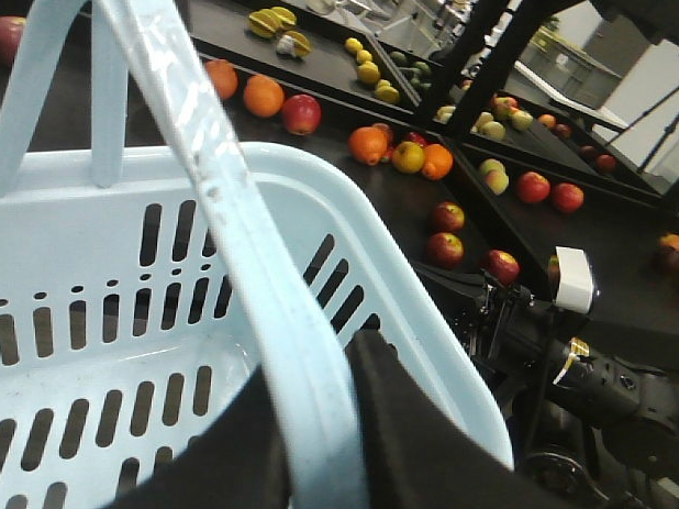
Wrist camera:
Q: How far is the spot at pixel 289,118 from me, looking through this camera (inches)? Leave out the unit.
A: 47.0
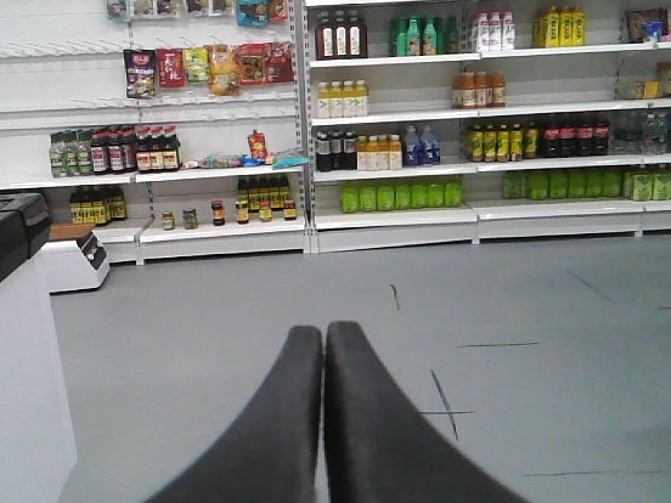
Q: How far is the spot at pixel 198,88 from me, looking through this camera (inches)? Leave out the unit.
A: 130.7
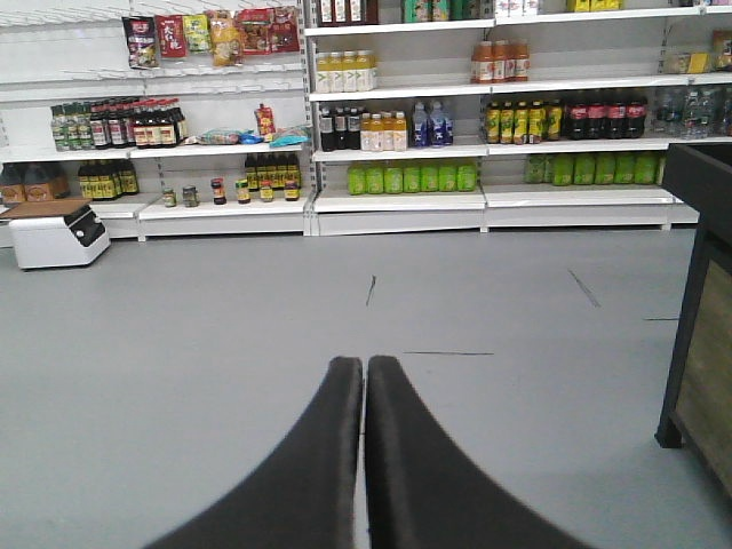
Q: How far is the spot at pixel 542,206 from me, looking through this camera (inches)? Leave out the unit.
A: 112.2
